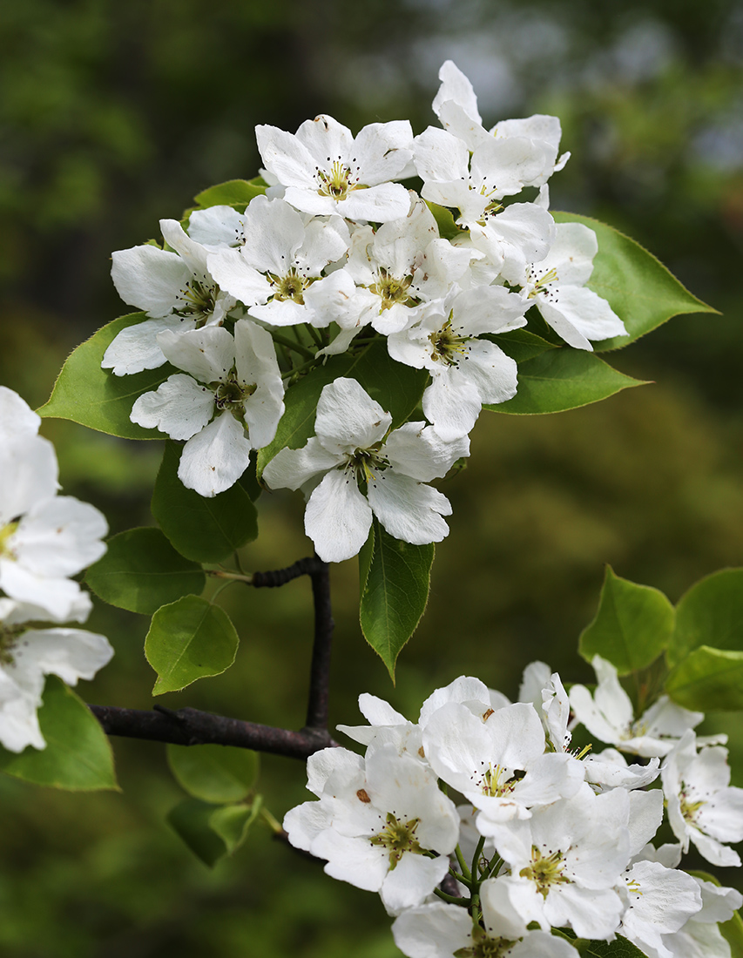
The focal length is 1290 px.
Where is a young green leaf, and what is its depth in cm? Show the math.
Pixel: (352, 367)
Edge pixels: (258, 455), (425, 371)
Size in pixels = √((425 − 258)² + (455 − 371)²) = 187 px
Physical size ≈ 3.7 cm
Distance = focal length × physical size ÷ size in pixels = 1290 × 3.7 ÷ 187 = 25.5 cm
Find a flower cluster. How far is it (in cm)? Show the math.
Pixel: (352, 299)
Edge pixels: (168, 433), (567, 157)
Size in pixels = √((567 − 168)² + (433 − 157)²) = 485 px
Physical size ≈ 9.6 cm
Distance = focal length × physical size ÷ size in pixels = 1290 × 9.6 ÷ 485 = 25.5 cm
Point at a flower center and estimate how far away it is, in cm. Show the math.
Pixel: (398, 839)
Edge pixels: (389, 869), (412, 818)
Size in pixels = √((412 − 389)² + (869 − 818)²) = 56 px
Physical size ≈ 1.0 cm
Distance = focal length × physical size ÷ size in pixels = 1290 × 1.0 ÷ 56 = 23.0 cm
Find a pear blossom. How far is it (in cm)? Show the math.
Pixel: (366, 473)
Edge pixels: (286, 448), (450, 508)
Size in pixels = √((450 − 286)² + (508 − 448)²) = 175 px
Physical size ≈ 3.5 cm
Distance = focal length × physical size ÷ size in pixels = 1290 × 3.5 ÷ 175 = 25.8 cm
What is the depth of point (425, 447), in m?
0.250
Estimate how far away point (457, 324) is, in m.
0.255
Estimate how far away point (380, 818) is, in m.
0.241
